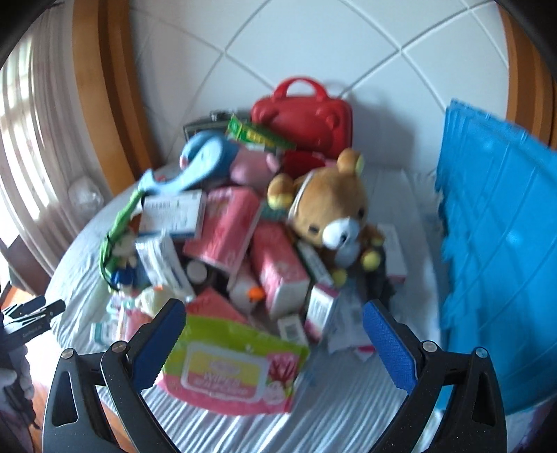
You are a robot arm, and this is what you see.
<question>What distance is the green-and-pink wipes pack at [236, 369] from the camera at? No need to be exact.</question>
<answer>about 8in</answer>
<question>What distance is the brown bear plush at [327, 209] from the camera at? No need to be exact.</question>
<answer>about 10in</answer>
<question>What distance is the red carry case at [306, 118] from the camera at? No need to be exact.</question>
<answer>about 20in</answer>
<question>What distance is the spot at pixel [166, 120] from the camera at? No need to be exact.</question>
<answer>about 30in</answer>
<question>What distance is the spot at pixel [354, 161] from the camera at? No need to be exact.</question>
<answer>about 10in</answer>
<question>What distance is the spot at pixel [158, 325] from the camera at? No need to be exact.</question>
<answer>about 3in</answer>
